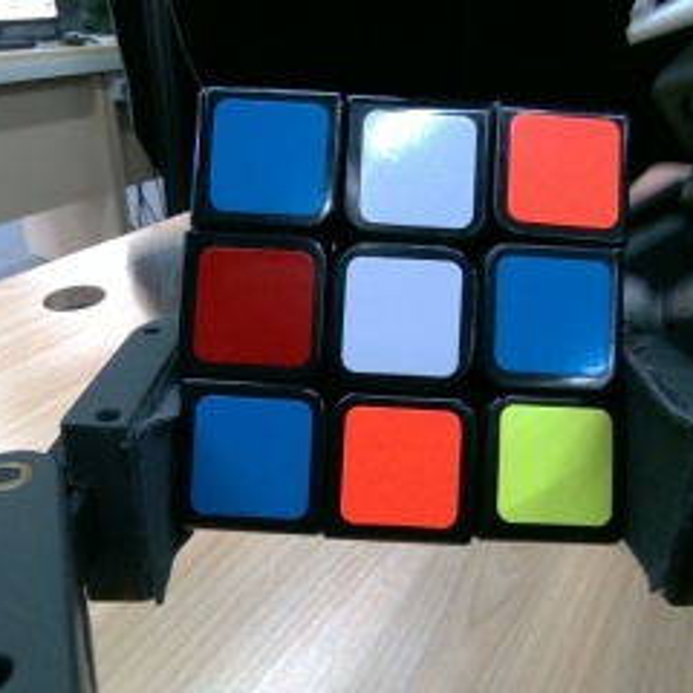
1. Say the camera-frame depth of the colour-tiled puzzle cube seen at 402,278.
8.4 cm.
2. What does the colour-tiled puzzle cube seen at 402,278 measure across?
5.9 cm.
